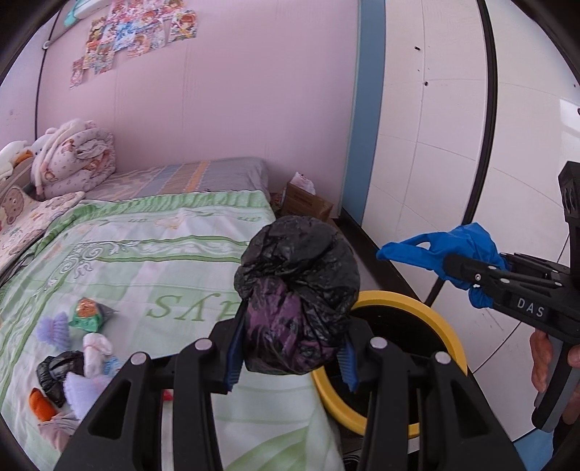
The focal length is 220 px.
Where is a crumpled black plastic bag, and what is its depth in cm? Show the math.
Location: (297, 290)
Edges: (246, 302), (359, 286)
Span in pixels = √((359 − 246)² + (302 − 286)²) = 114 px
True span ≈ 4.8 cm
Depth = focal length × true span / span in pixels = 220 × 4.8 / 114 = 9.3 cm
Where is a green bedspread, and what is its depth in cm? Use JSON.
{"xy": [163, 253], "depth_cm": 43.3}
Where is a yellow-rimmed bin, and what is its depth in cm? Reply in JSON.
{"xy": [447, 337], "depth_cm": 29.6}
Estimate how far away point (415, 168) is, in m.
0.845
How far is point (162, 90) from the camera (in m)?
1.075
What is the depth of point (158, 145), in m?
1.290
